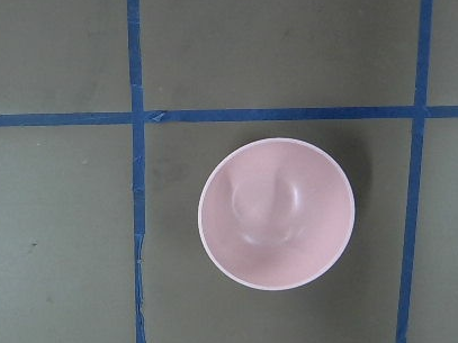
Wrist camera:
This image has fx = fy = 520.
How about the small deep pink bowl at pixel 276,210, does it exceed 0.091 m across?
Yes
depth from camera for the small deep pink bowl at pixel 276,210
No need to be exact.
It's about 0.45 m away.
